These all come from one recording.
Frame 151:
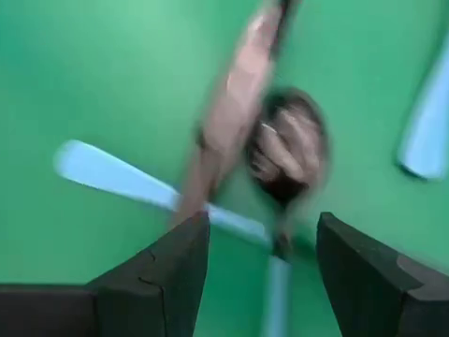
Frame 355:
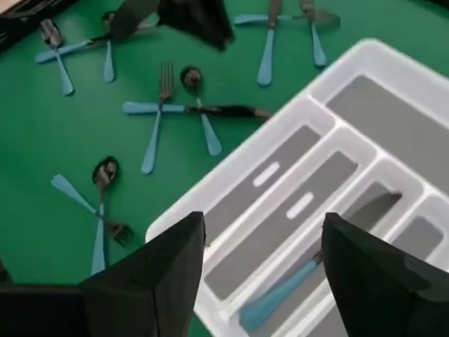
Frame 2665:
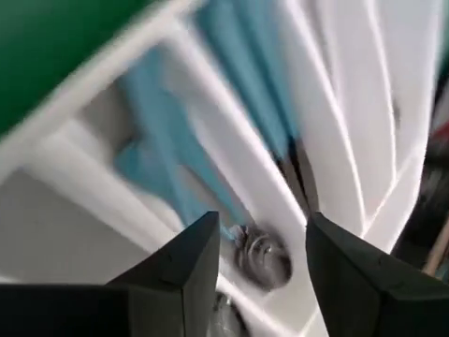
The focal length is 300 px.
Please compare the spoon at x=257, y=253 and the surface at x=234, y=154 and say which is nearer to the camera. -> surface at x=234, y=154
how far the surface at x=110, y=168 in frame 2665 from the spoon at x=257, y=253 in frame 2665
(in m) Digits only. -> 0.113
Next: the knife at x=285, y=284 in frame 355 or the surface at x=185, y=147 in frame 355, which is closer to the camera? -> knife at x=285, y=284 in frame 355
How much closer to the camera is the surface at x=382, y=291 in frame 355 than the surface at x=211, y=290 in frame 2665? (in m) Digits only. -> 0.021
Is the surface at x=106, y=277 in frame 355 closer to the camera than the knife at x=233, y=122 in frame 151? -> yes
